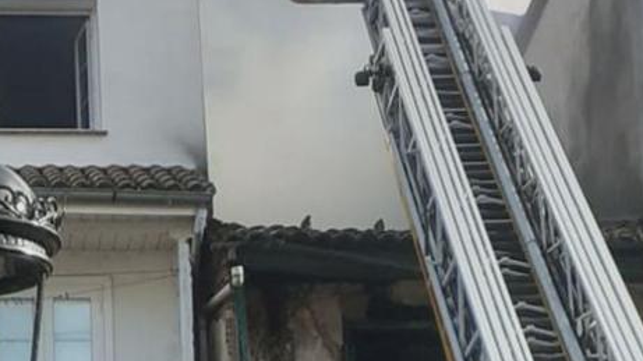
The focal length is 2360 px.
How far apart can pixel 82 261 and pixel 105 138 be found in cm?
130

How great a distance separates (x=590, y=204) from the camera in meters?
23.1

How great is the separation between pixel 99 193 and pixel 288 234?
162 centimetres

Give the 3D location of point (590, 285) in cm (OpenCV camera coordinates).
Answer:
(176, 68, 1552)

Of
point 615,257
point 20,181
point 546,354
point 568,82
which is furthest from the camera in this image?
point 568,82

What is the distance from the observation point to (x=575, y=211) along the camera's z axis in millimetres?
16211

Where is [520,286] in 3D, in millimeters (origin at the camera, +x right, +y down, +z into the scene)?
(1390, 738, 16499)

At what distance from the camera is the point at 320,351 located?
20082 millimetres

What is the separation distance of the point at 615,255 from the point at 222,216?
9.90 meters

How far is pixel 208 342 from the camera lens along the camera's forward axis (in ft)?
66.2

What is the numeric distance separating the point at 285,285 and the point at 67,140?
7.95ft

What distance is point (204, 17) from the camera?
29992mm

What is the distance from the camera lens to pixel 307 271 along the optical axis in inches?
760

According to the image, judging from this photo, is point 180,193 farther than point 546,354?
Yes

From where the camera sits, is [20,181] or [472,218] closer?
[20,181]

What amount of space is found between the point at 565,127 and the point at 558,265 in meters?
8.15

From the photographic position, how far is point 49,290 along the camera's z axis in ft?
66.0

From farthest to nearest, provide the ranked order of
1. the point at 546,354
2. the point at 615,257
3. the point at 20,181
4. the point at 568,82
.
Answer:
the point at 568,82 > the point at 615,257 > the point at 546,354 > the point at 20,181

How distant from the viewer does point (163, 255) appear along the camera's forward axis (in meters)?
20.0

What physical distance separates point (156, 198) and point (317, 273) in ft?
4.85

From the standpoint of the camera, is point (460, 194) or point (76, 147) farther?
point (76, 147)

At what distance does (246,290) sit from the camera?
65.1 feet

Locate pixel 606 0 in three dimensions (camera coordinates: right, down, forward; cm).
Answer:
(272, -172, 2261)
